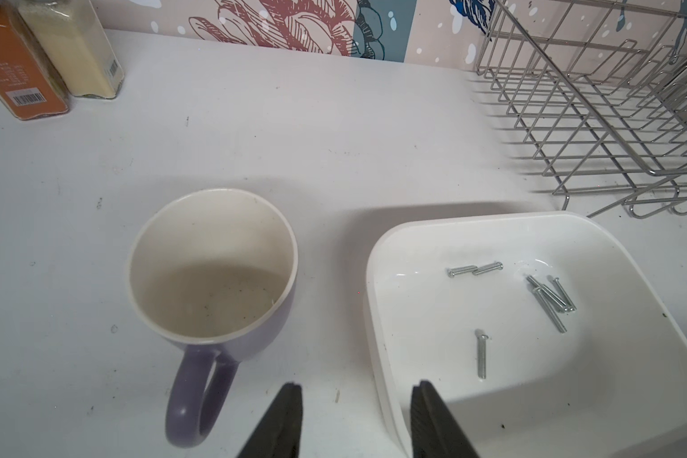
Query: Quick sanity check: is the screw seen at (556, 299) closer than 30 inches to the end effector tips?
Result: Yes
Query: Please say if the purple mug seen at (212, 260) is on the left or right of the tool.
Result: Left
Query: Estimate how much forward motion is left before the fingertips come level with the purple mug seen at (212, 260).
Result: 12.0 centimetres
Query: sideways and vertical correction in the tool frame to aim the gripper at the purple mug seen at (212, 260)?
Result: Left 10.4 centimetres, down 3.3 centimetres
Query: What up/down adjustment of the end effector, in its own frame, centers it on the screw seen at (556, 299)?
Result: Down 11.2 centimetres
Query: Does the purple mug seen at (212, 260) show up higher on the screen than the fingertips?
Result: Yes
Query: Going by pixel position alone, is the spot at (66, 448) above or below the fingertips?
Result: Below
